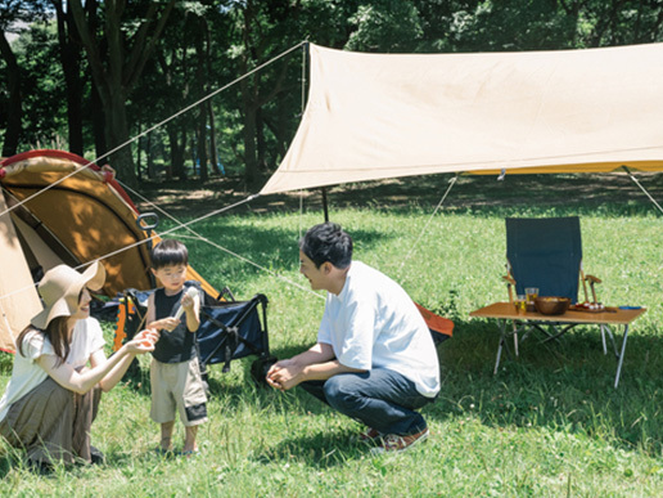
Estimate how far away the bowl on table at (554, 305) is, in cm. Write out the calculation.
Edge pixels: (534, 303), (570, 304)
True size ≈ 22.8 cm
Apparent size = √((570 − 534)² + (304 − 303)²) = 36 px
Focal length ≈ 750 px
Distance from the camera = focal length × true size / apparent size = 750 × 22.8 / 36 = 475.0 cm
